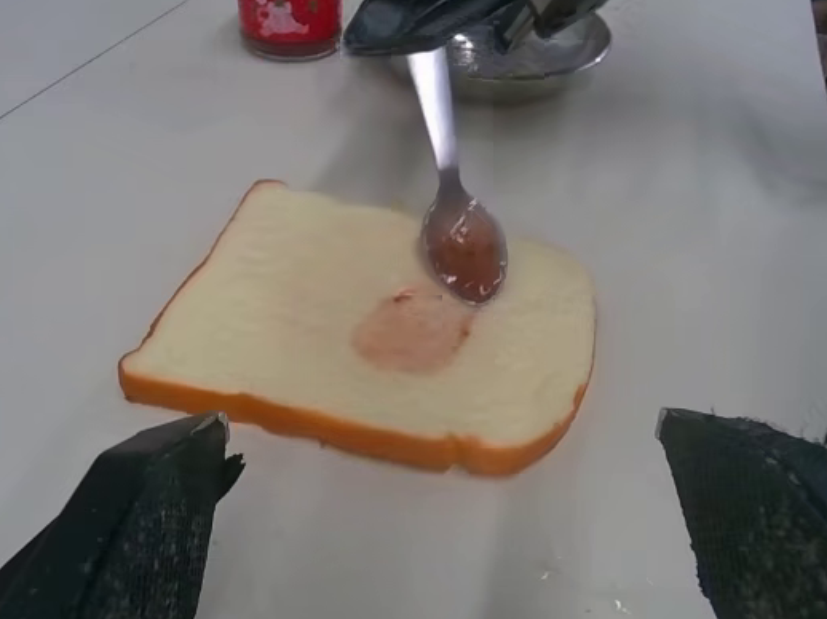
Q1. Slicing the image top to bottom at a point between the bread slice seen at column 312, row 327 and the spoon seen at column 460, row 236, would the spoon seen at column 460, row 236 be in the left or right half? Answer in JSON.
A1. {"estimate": "right"}

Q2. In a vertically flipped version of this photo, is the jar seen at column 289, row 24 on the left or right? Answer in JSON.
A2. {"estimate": "left"}

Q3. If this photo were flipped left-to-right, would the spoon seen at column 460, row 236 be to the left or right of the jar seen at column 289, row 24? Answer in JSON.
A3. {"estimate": "left"}

